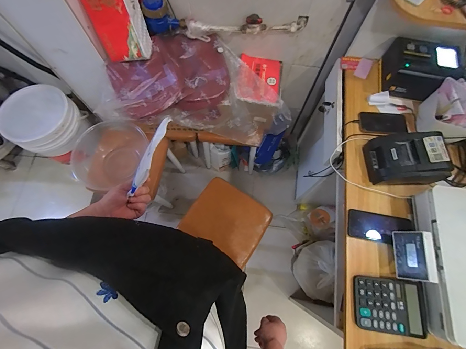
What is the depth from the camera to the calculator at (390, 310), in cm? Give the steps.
Edges: (353, 307), (424, 307)
Actual size across the line of sight ≈ 16.6 cm
Size in pixels = 424 - 353 = 71 px
Focal length ≈ 240 px
Distance from the camera = focal length * actual size / size in pixels = 240 * 16.6 / 71 = 56.1 cm
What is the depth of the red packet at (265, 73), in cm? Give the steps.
Edges: (240, 55), (279, 93)
Actual size across the line of sight ≈ 21.6 cm
Size in pixels = sqrt((279 - 240)^2 + (93 - 55)^2) = 54 px
Distance from the camera = focal length * actual size / size in pixels = 240 * 21.6 / 54 = 96.0 cm
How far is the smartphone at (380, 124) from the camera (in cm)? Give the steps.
Edges: (358, 122), (406, 124)
Actual size across the line of sight ≈ 15.1 cm
Size in pixels = sqrt((406 - 358)^2 + (124 - 122)^2) = 48 px
Distance from the camera = focal length * actual size / size in pixels = 240 * 15.1 / 48 = 75.5 cm
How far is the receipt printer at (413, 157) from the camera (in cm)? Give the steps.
Edges: (364, 162), (450, 158)
Actual size across the line of sight ≈ 23.3 cm
Size in pixels = sqrt((450 - 364)^2 + (162 - 158)^2) = 86 px
Distance from the camera = focal length * actual size / size in pixels = 240 * 23.3 / 86 = 65.0 cm
